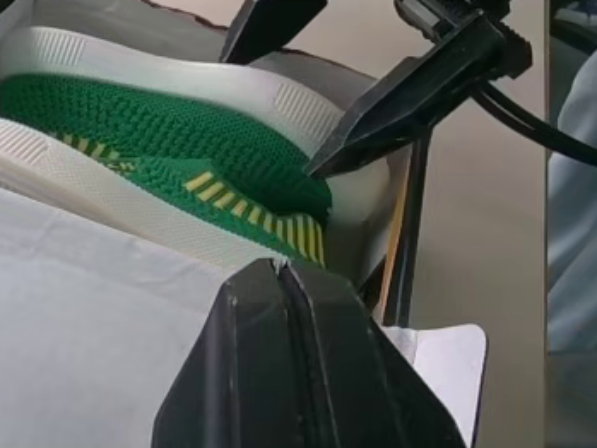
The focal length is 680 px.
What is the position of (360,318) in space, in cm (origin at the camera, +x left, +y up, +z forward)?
(-0.7, -1.1, 7.5)

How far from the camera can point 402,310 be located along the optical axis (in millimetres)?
200

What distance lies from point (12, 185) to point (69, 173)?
1.7 centimetres

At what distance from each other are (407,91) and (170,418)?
0.581 ft

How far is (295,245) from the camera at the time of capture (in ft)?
0.814

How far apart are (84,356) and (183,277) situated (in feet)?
0.106

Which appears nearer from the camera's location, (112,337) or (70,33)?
(112,337)

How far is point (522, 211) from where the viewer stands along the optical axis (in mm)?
338

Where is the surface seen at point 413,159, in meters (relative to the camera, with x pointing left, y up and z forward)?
(-0.039, 0.022, 0.238)

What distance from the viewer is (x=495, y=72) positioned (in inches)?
8.86

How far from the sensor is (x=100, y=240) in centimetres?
17.2

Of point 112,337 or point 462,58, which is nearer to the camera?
point 112,337

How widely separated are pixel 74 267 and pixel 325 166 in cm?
10.7

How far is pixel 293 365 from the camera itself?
0.223ft

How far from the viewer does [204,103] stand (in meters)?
0.255

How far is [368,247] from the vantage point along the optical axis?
0.869 feet

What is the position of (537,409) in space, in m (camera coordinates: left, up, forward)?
(-0.090, -0.071, 0.264)

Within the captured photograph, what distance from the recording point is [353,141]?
0.231 meters

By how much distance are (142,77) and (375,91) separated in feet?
0.294

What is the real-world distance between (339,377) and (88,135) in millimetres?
204
